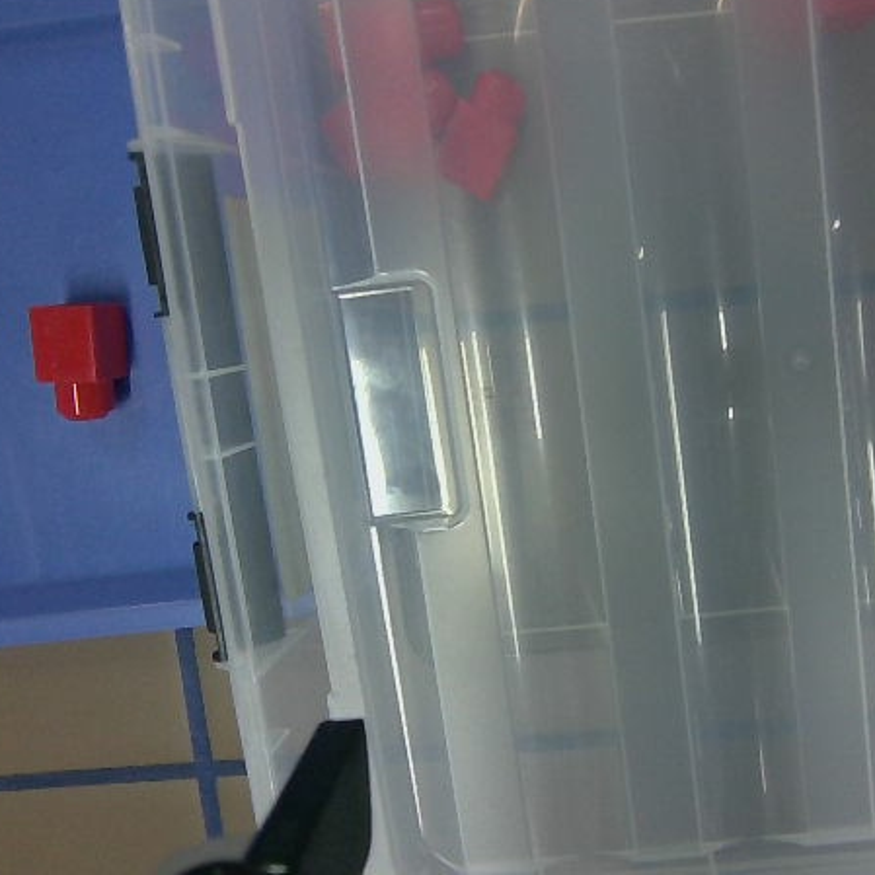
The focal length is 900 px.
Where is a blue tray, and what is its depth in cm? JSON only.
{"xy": [18, 174], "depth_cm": 45.0}
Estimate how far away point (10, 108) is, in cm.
44.5
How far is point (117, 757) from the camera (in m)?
0.500
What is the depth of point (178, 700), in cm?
49.4
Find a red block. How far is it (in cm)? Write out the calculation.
Pixel: (80, 353)
Edges: (78, 302), (84, 419)
Span in the image = sqrt((84 - 78)^2 + (419 - 302)^2) = 117 px
Actual span: about 5.8 cm
Distance = focal length * actual span / span in the image = 900 * 5.8 / 117 = 44.6 cm
